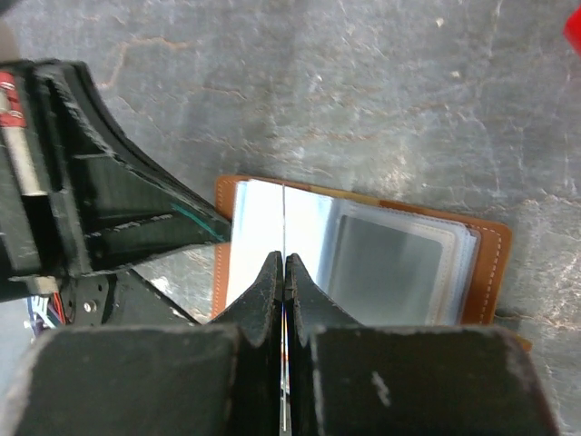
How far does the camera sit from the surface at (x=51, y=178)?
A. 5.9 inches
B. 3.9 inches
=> A.
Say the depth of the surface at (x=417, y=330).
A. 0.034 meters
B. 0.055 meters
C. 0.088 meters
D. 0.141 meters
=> A.
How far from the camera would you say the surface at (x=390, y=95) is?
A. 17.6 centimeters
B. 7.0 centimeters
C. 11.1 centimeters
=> A.
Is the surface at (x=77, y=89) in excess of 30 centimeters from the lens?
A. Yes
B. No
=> B.
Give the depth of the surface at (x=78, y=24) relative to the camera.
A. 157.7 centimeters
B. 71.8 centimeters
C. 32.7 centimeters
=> C.
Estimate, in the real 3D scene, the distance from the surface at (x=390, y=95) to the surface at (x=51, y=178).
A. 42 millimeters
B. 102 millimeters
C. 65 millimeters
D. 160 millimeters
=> D.
